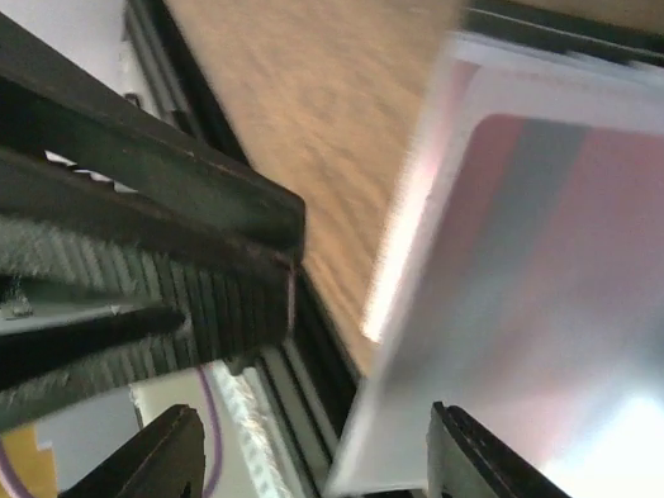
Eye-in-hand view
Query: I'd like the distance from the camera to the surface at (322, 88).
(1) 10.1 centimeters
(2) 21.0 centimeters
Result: 2
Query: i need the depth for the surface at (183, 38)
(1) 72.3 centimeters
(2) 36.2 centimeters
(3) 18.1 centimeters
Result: 2
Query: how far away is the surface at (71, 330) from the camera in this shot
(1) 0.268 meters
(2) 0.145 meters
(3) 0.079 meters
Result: 3
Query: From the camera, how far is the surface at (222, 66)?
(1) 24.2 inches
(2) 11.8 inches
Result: 2
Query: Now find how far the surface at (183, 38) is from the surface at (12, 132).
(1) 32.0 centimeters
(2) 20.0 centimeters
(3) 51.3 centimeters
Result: 1
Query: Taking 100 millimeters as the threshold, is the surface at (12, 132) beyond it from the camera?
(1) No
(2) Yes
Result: 1
